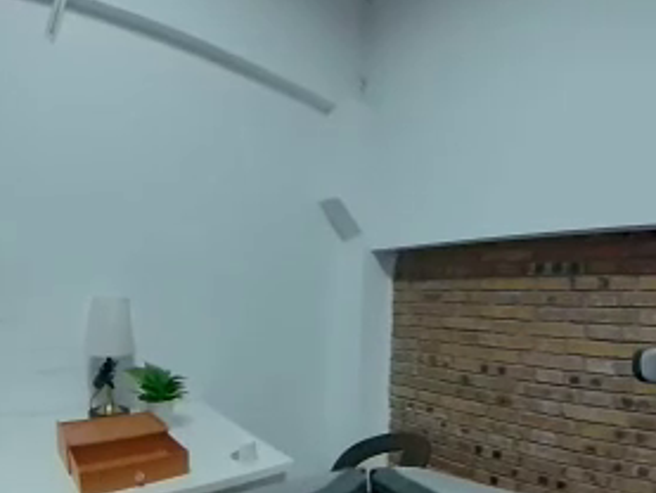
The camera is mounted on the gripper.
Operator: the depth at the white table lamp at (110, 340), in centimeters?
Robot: The camera is 93.0 centimeters from the white table lamp at (110, 340).
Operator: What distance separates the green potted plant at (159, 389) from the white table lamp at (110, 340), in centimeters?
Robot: 21.6 centimeters
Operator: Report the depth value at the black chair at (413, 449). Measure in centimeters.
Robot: It's 131.1 centimeters away.
